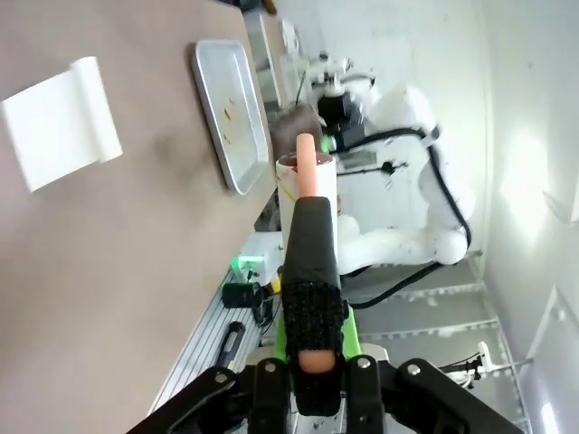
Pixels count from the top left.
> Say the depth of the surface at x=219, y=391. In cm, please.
approximately 8.6 cm
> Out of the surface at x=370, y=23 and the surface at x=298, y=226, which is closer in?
the surface at x=298, y=226
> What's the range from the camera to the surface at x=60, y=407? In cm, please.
approximately 25.4 cm
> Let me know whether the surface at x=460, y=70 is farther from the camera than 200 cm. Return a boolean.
true
